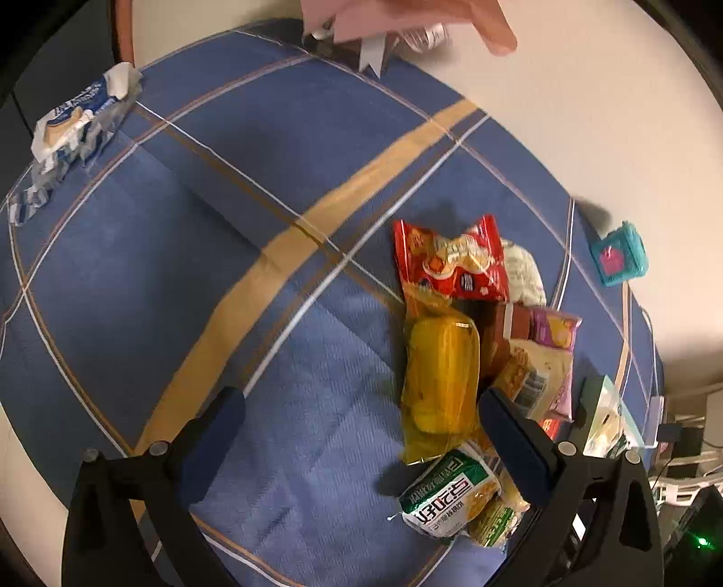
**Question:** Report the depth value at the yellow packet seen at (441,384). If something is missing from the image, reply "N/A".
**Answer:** approximately 5.7 in

